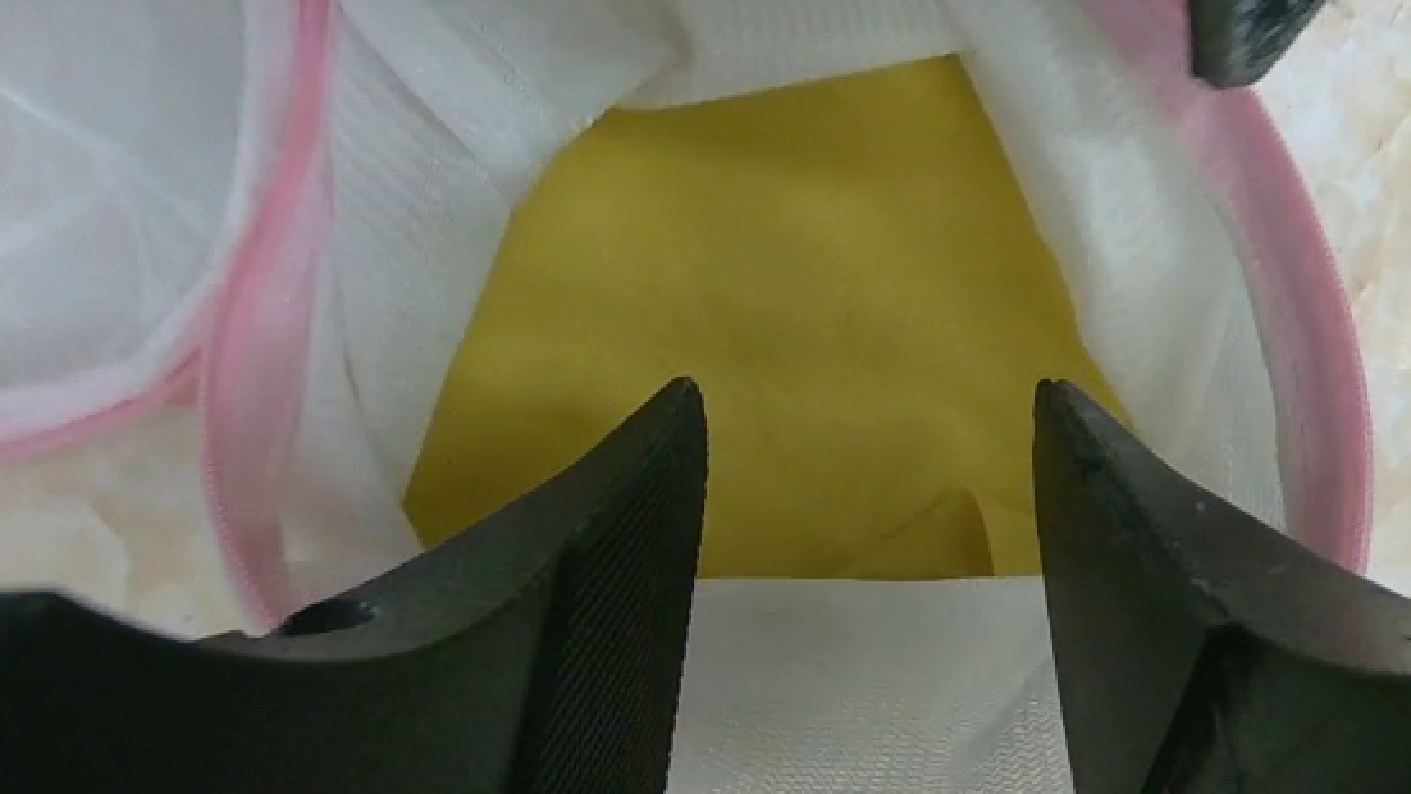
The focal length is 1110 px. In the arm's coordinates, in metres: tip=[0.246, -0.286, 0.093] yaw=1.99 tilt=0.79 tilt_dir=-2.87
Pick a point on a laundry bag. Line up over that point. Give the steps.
Laundry bag: at (411, 131)
Where the gripper would land: (827, 343)
Offset right in the picture ~ -0.068 m
Offset up in the picture ~ 0.038 m
Picture right, in the arm's axes = (cos(yaw), sin(yaw)) = (cos(1.99), sin(1.99)) = (-0.407, 0.913)
Picture up, in the arm's axes = (-sin(yaw), cos(yaw)) = (-0.913, -0.407)
Move = offset right * picture right + offset up * picture up = -0.068 * (-0.407, 0.913) + 0.038 * (-0.913, -0.407) = (-0.007, -0.078) m
Target = tip + move = (0.246, -0.286) + (-0.007, -0.078) = (0.239, -0.364) m
Distance to move = sqrt((-0.007)**2 + (-0.078)**2) = 0.078 m
Lined up to begin with (within 0.02 m)? 0.078 >= 0.02, so no
